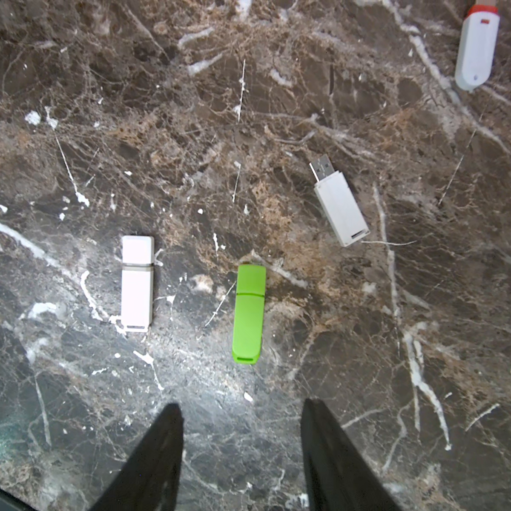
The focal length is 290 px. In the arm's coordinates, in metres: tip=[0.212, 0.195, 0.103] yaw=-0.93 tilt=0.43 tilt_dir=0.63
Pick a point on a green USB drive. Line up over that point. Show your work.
Green USB drive: pixel (249, 311)
Going straight down, the gripper lands at: (244, 334)
Gap right in the picture ≈ 0.004 m
Gap up in the picture ≈ 0.013 m
Picture right, in the arm's axes = (cos(yaw), sin(yaw)) = (cos(-0.93), sin(-0.93)) = (0.598, -0.802)
Picture up, in the arm's axes = (-sin(yaw), cos(yaw)) = (0.802, 0.598)
Move = gap right × picture right + gap up × picture up = 0.004 × (0.598, -0.802) + 0.013 × (0.802, 0.598) = (0.013, 0.005) m
Goal = tip + move = (0.212, 0.195) + (0.013, 0.005) = (0.225, 0.200) m
Length of the move = √(0.013² + 0.005²) = 0.014 m
Already lined up (within 0.02 m)? 0.014 < 0.02, so yes
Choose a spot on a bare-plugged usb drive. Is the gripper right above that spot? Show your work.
Bare-plugged usb drive: pixel (334, 194)
Going straight down, the gripper lands at: (244, 334)
Gap right in the picture ≈ 0.055 m
Gap up in the picture ≈ 0.082 m
Picture right, in the arm's axes = (cos(yaw), sin(yaw)) = (cos(-0.93), sin(-0.93)) = (0.598, -0.802)
Picture up, in the arm's axes = (-sin(yaw), cos(yaw)) = (0.802, 0.598)
Move = gap right × picture right + gap up × picture up = 0.055 × (0.598, -0.802) + 0.082 × (0.802, 0.598) = (0.099, 0.005) m
Goal = tip + move = (0.212, 0.195) + (0.099, 0.005) = (0.311, 0.200) m
Length of the move = √(0.099² + 0.005²) = 0.099 m
Lined up (within 0.02 m)? 0.099 ≥ 0.02, so no
